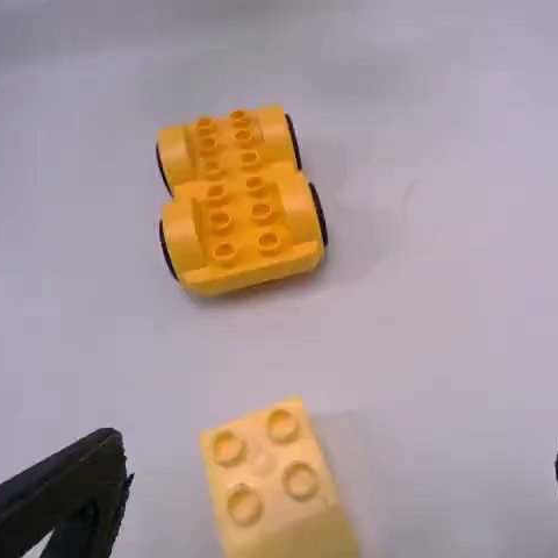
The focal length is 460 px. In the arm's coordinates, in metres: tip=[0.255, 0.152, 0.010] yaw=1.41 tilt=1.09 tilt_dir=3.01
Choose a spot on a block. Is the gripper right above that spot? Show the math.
Block: at (272, 481)
Spot straight below the gripper: (352, 502)
Gap right in the image ~ -0.021 m
Gap up in the image ~ 0.002 m
Image right, in the arm's axes = (cos(yaw), sin(yaw)) = (cos(1.41), sin(1.41)) = (0.160, 0.987)
Image up, in the arm's axes = (-sin(yaw), cos(yaw)) = (-0.987, 0.160)
Move = gap right * image right + gap up * image up = -0.021 * (0.160, 0.987) + 0.002 * (-0.987, 0.160) = (-0.005, -0.020) m
Target = tip + move = (0.255, 0.152) + (-0.005, -0.020) = (0.250, 0.132) m
Length of the move = sqrt((-0.005)**2 + (-0.020)**2) = 0.021 m
Lined up (within 0.02 m)? 0.021 >= 0.02, so no
